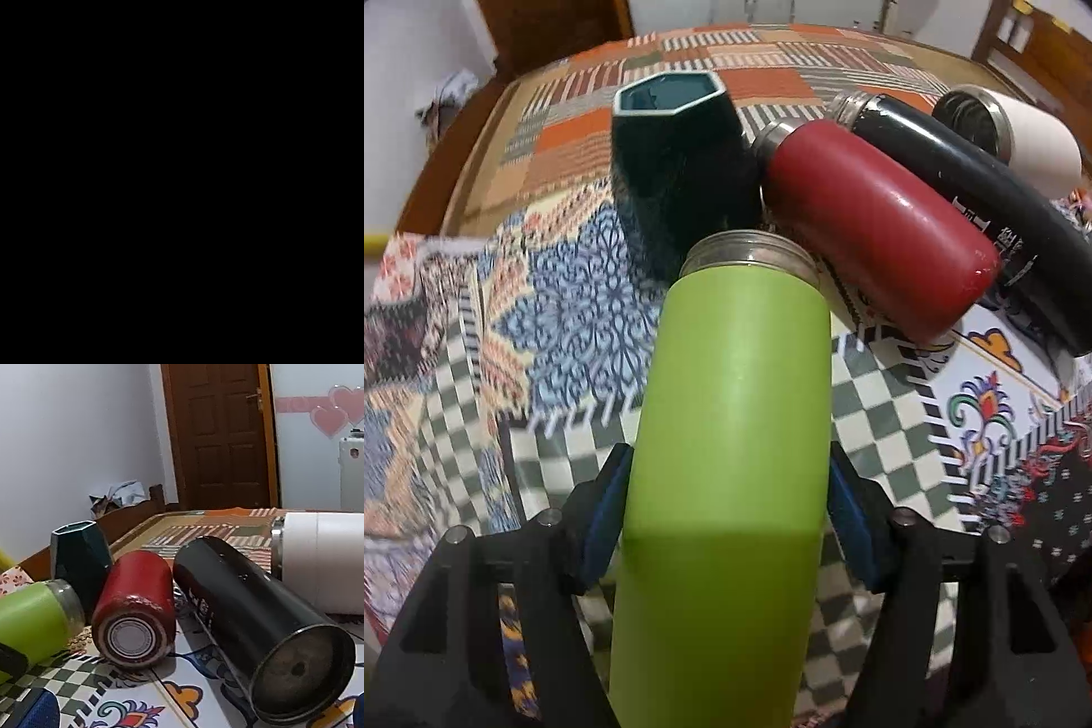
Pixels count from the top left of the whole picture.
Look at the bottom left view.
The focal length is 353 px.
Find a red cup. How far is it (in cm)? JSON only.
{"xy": [135, 618], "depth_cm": 22.4}
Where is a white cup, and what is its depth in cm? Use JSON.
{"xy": [363, 572], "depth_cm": 23.2}
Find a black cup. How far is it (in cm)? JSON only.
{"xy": [260, 635], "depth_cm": 16.7}
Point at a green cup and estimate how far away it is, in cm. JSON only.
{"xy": [26, 618], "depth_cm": 24.3}
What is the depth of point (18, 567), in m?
0.76
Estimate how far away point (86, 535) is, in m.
0.30
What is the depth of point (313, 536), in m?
0.24
